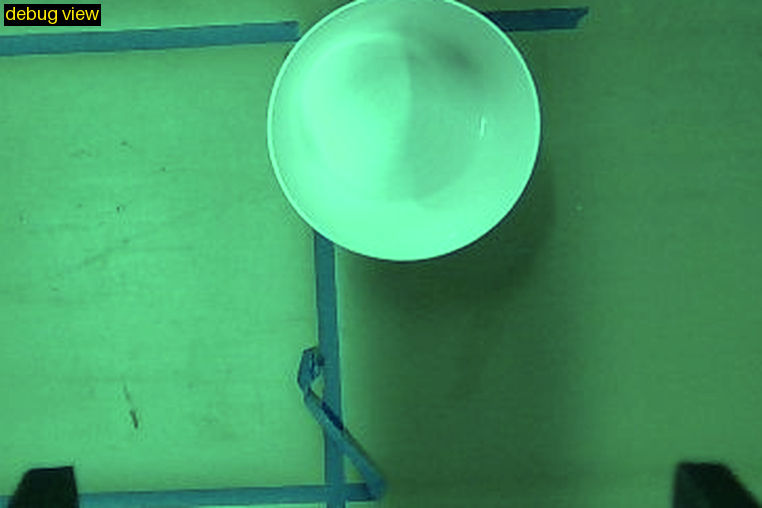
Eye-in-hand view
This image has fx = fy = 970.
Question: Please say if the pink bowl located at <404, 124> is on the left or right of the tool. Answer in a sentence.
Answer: The lateral correction needed for the pink bowl located at <404, 124> is to the right.

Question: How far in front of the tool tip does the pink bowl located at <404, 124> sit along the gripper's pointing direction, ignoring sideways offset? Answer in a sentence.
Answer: The along-axis distance from the fingertips to the pink bowl located at <404, 124> works out to 0.312 meters.

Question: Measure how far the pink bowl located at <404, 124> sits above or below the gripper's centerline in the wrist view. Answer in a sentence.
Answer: In the tool frame, the up-or-down offset from the tool line to the pink bowl located at <404, 124> is 0.026 meters up.

